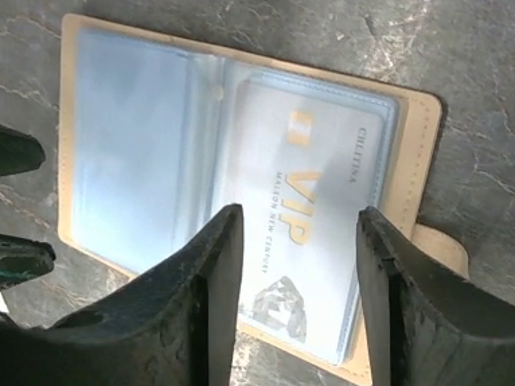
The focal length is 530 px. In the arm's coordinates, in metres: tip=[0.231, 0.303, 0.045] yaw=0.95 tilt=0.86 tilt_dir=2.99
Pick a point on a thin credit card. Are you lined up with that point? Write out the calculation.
Thin credit card: pixel (303, 167)
Where the gripper would land if lowered straight down: (336, 200)
Gap right in the picture ≈ -0.012 m
Gap up in the picture ≈ 0.010 m
Picture right, in the arm's axes = (cos(yaw), sin(yaw)) = (cos(0.95), sin(0.95)) = (0.582, 0.813)
Picture up, in the arm's axes = (-sin(yaw), cos(yaw)) = (-0.813, 0.582)
Move = gap right × picture right + gap up × picture up = -0.012 × (0.582, 0.813) + 0.010 × (-0.813, 0.582) = (-0.015, -0.004) m
New position = tip + move = (0.231, 0.303) + (-0.015, -0.004) = (0.216, 0.299) m
Length of the move = √((-0.015)² + (-0.004)²) = 0.016 m
Lined up (within 0.02 m)? 0.016 < 0.02, so yes
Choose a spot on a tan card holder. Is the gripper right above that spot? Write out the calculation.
Tan card holder: pixel (420, 110)
Where the gripper would land if lowered straight down: (336, 200)
Gap right in the picture ≈ 0.026 m
Gap up in the picture ≈ 0.029 m
Picture right, in the arm's axes = (cos(yaw), sin(yaw)) = (cos(0.95), sin(0.95)) = (0.582, 0.813)
Picture up, in the arm's axes = (-sin(yaw), cos(yaw)) = (-0.813, 0.582)
Move = gap right × picture right + gap up × picture up = 0.026 × (0.582, 0.813) + 0.029 × (-0.813, 0.582) = (-0.008, 0.038) m
New position = tip + move = (0.231, 0.303) + (-0.008, 0.038) = (0.223, 0.341) m
Length of the move = √((-0.008)² + 0.038²) = 0.039 m
Lined up (within 0.02 m)? 0.039 ≥ 0.02, so no
